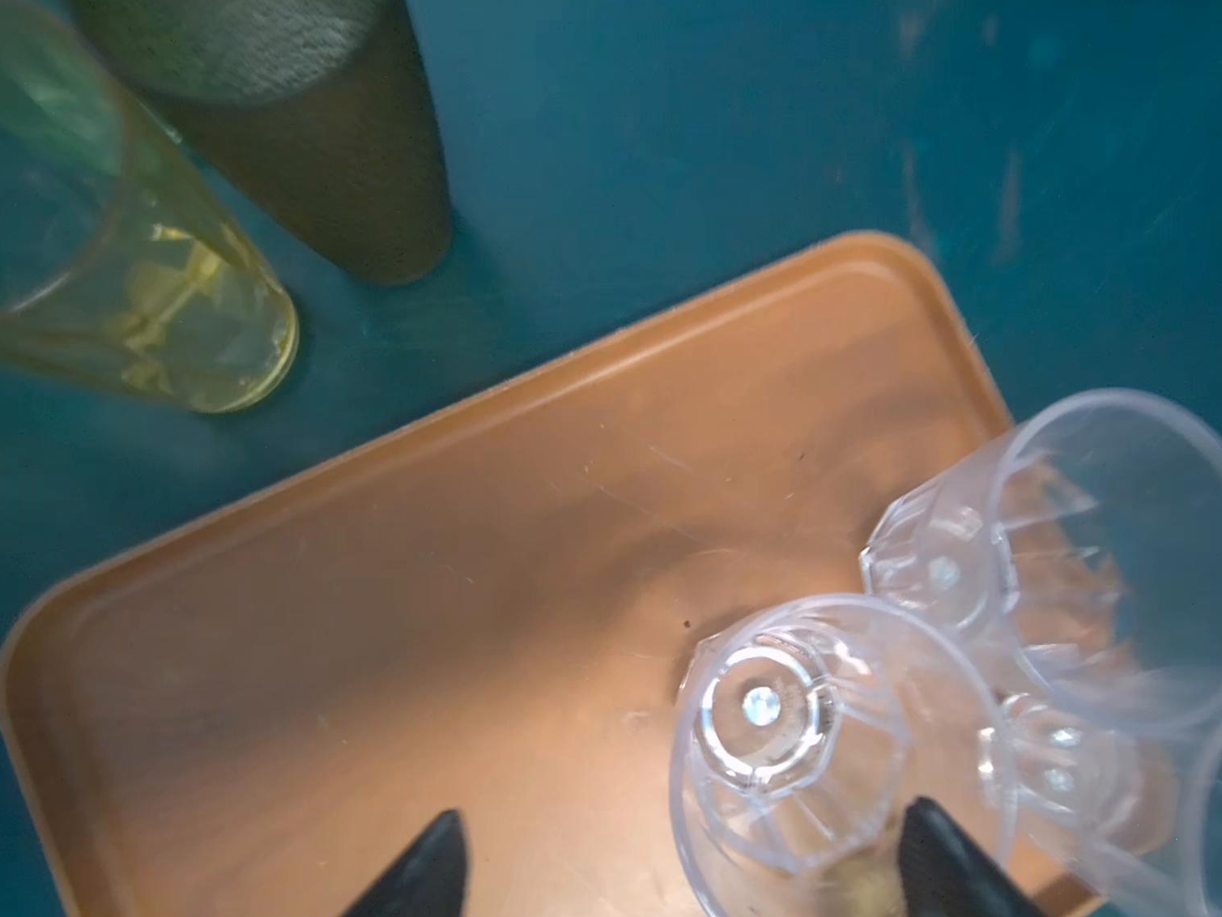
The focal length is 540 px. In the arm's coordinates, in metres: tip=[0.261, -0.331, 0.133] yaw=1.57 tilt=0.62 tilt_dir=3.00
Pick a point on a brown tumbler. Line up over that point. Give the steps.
Brown tumbler: pixel (278, 70)
Spot straight below the gripper: (643, 706)
Error right in the picture: about -0.093 m
Error up in the picture: about 0.156 m
Picture right, in the arm's axes = (cos(yaw), sin(yaw)) = (cos(1.57), sin(1.57)) = (0.001, 1.000)
Picture up, in the arm's axes = (-sin(yaw), cos(yaw)) = (-1.000, 0.001)
Move = error right * picture right + error up * picture up = -0.093 * (0.001, 1.000) + 0.156 * (-1.000, 0.001) = (-0.156, -0.093) m
New position = tip + move = (0.261, -0.331) + (-0.156, -0.093) = (0.105, -0.424) m
Length of the move = sqrt((-0.156)^2 + (-0.093)^2) = 0.182 m
Lined up to begin with (within 0.02 m)? 0.182 >= 0.02, so no
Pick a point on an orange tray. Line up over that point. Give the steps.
Orange tray: pixel (413, 637)
Spot straight below the gripper: (643, 706)
Error right in the picture: about -0.088 m
Error up in the picture: about 0.026 m
Picture right, in the arm's axes = (cos(yaw), sin(yaw)) = (cos(1.57), sin(1.57)) = (0.001, 1.000)
Picture up, in the arm's axes = (-sin(yaw), cos(yaw)) = (-1.000, 0.001)
Move = error right * picture right + error up * picture up = -0.088 * (0.001, 1.000) + 0.026 * (-1.000, 0.001) = (-0.026, -0.088) m
New position = tip + move = (0.261, -0.331) + (-0.026, -0.088) = (0.235, -0.419) m
Length of the move = sqrt((-0.026)^2 + (-0.088)^2) = 0.092 m
Lined up to begin with (within 0.02 m)? 0.092 >= 0.02, so no
